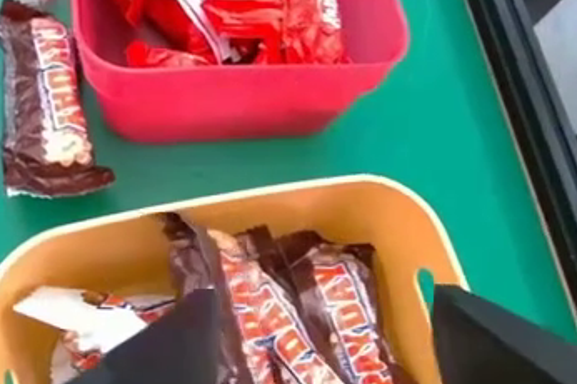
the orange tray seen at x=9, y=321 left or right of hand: left
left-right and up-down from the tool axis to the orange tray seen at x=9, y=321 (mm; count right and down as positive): (-91, 29)
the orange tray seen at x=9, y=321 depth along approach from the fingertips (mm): 49
